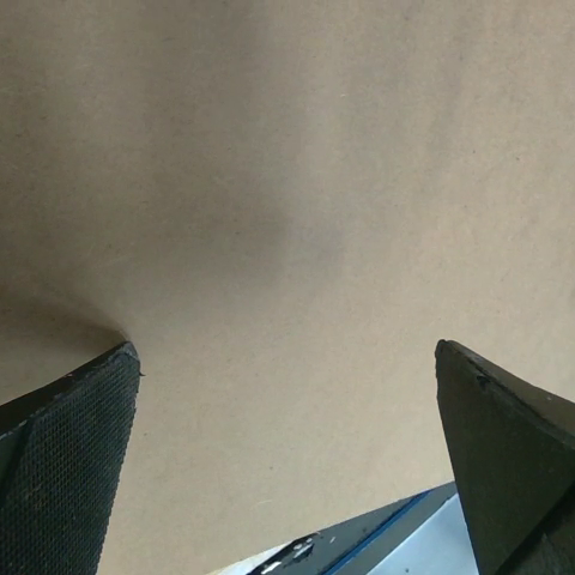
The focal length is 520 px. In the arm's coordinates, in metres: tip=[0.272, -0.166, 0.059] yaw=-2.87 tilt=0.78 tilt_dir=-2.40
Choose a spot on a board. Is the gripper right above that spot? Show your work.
Board: pixel (285, 240)
Going straight down, the gripper lands at: (222, 309)
Offset right in the picture ≈ 0.023 m
Offset up in the picture ≈ 0.020 m
Picture right, in the arm's axes = (cos(yaw), sin(yaw)) = (cos(-2.87), sin(-2.87)) = (-0.963, -0.268)
Picture up, in the arm's axes = (-sin(yaw), cos(yaw)) = (0.268, -0.963)
Move = offset right × picture right + offset up × picture up = 0.023 × (-0.963, -0.268) + 0.020 × (0.268, -0.963) = (-0.017, -0.025) m
Target = tip + move = (0.272, -0.166) + (-0.017, -0.025) = (0.255, -0.191) m
Distance to move = √((-0.017)² + (-0.025)²) = 0.030 m
Lined up (within 0.02 m)? 0.030 ≥ 0.02, so no
